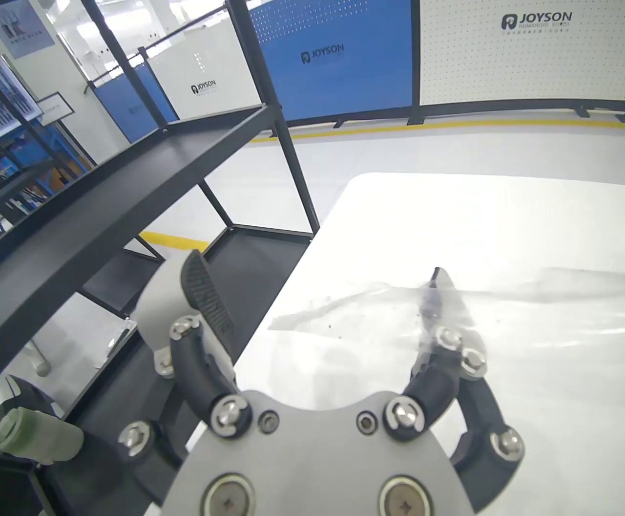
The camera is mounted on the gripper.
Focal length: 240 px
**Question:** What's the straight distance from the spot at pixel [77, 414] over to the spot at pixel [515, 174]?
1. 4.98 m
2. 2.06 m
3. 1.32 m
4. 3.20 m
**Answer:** 2

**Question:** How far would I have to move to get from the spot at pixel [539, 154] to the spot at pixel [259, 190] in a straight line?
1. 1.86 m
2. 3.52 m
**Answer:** 1

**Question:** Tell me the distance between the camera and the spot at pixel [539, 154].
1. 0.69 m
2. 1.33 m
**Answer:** 2

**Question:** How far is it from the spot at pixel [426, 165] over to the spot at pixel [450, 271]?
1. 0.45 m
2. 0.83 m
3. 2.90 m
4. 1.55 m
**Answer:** 4

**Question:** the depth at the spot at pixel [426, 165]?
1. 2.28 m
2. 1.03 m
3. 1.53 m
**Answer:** 3

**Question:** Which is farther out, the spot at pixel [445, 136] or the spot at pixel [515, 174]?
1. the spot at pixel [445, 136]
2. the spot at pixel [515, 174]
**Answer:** 1

